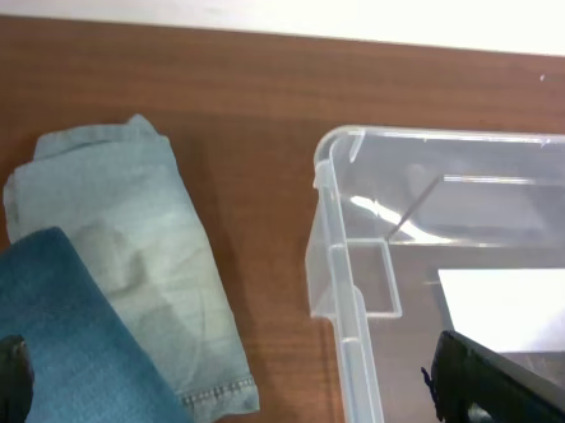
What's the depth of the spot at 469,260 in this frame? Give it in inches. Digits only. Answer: 15.5
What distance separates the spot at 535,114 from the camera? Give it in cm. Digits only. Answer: 52.2
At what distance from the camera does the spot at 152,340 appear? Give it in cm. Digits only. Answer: 27.7
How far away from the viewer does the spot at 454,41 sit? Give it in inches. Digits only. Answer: 22.3
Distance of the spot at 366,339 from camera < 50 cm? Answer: yes
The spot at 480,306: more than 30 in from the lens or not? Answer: no
